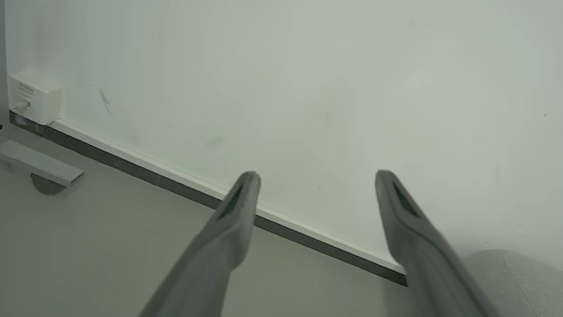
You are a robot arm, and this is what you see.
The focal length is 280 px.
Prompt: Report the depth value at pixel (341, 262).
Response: 32.4 in

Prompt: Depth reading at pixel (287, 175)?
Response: 28.0 in

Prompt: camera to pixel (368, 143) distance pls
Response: 25.0 in

